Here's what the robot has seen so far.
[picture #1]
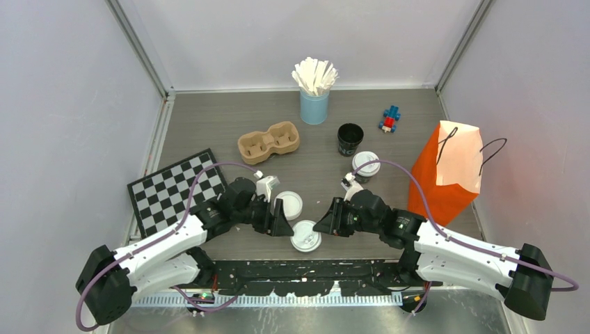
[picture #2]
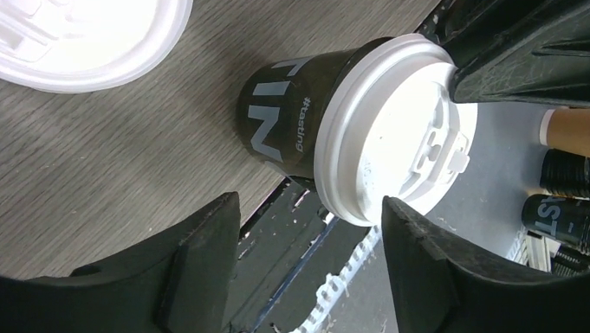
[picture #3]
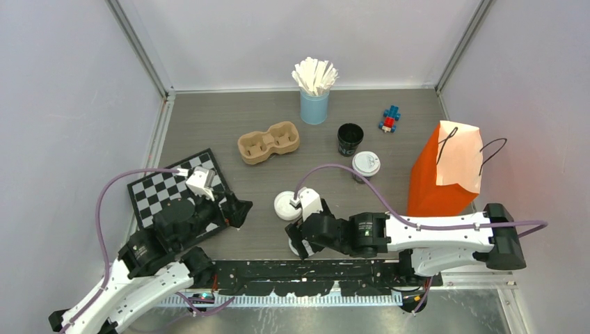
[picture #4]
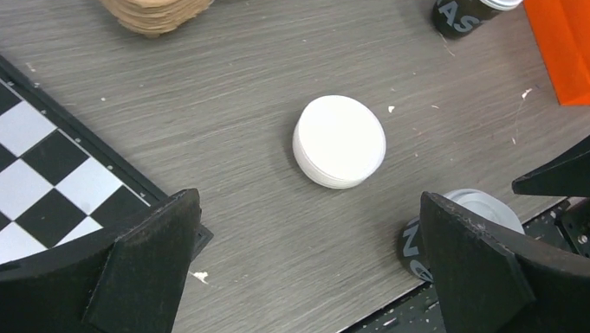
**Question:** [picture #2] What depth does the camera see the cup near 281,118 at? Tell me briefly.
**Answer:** The cup near 281,118 sits about 18.3 centimeters away.

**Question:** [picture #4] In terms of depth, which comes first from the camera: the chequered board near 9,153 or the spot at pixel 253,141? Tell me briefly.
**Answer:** I'd say the chequered board near 9,153.

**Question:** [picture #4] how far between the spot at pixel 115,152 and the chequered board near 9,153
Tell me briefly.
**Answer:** I'd say 7.6 centimeters.

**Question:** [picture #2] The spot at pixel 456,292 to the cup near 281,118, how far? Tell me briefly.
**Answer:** Approximately 12.8 centimeters.

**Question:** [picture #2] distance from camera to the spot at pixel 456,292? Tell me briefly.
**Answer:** Close to 6.9 centimeters.

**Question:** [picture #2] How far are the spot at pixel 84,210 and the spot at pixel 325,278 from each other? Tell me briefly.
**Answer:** ~19.3 centimeters

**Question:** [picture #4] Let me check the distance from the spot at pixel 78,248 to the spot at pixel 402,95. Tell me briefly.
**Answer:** Around 42.2 centimeters.

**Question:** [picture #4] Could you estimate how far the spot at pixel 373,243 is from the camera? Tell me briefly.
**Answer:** Somewhere near 38.9 centimeters.

